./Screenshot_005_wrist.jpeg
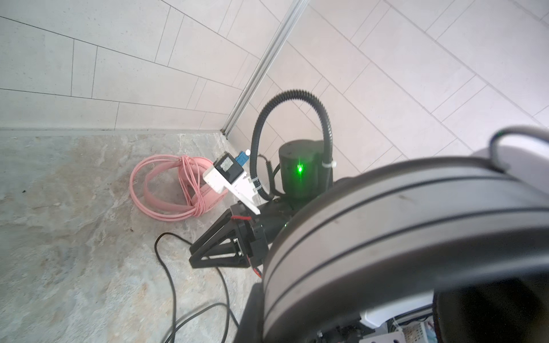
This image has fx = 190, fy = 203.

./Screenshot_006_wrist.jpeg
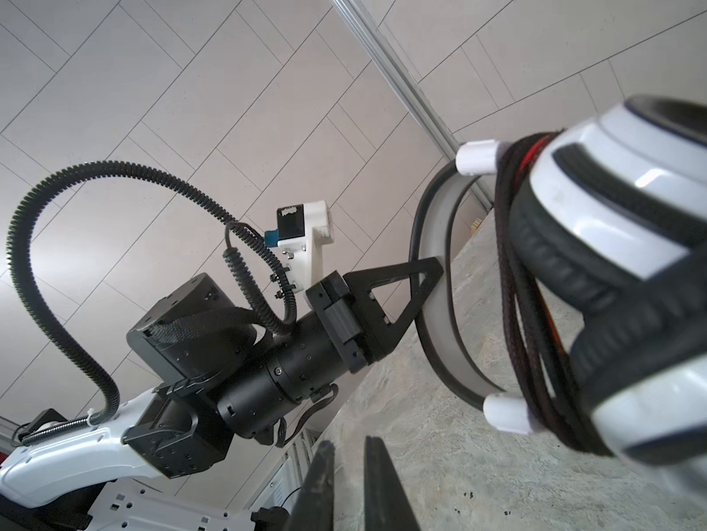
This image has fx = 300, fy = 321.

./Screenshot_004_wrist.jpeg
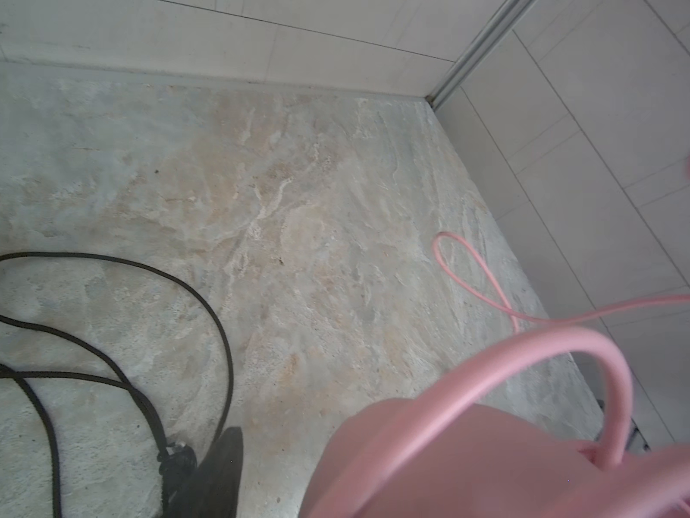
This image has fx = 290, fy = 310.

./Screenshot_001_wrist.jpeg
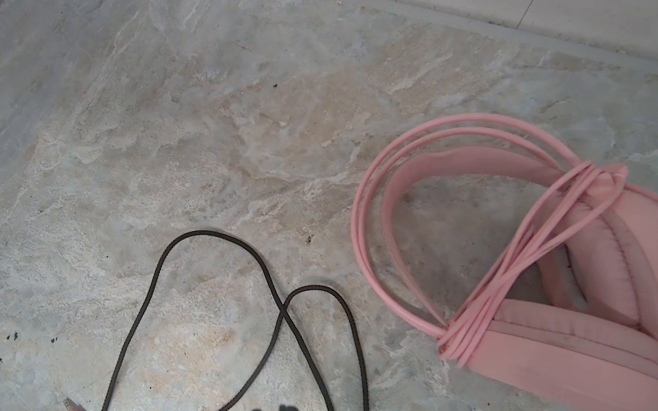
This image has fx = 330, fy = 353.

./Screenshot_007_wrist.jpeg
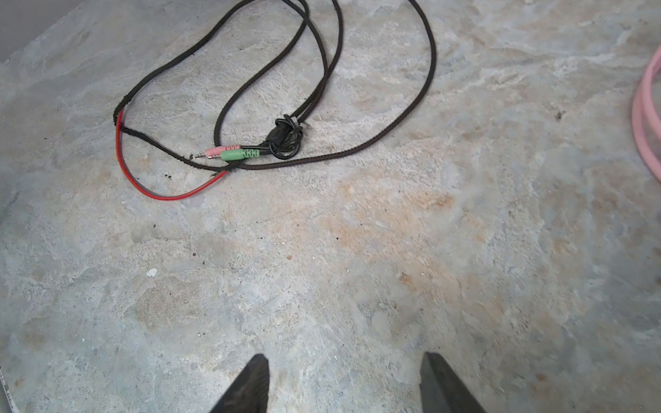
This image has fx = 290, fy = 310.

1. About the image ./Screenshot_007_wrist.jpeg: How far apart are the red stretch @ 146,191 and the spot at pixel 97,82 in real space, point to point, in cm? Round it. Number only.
18
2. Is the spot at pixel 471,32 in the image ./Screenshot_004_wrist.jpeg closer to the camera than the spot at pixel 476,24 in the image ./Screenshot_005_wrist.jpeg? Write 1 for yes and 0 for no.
0
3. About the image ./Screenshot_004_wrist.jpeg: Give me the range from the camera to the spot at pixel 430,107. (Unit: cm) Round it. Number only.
74
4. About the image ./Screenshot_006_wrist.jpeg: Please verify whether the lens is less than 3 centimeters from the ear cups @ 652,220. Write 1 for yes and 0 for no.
0
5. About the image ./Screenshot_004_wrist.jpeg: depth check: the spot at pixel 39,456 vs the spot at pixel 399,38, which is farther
spot at pixel 399,38
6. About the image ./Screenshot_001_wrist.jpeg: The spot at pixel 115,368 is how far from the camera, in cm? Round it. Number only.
27
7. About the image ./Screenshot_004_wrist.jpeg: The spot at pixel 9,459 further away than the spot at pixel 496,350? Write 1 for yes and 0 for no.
1
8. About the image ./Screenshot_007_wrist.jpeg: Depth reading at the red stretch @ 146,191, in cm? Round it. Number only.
28
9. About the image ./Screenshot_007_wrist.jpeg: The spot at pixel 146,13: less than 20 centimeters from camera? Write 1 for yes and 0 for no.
0
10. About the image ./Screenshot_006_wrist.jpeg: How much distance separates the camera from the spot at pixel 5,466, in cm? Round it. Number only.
25
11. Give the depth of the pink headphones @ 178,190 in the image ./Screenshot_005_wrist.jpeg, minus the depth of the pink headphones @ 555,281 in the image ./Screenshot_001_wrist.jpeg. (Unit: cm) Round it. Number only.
26
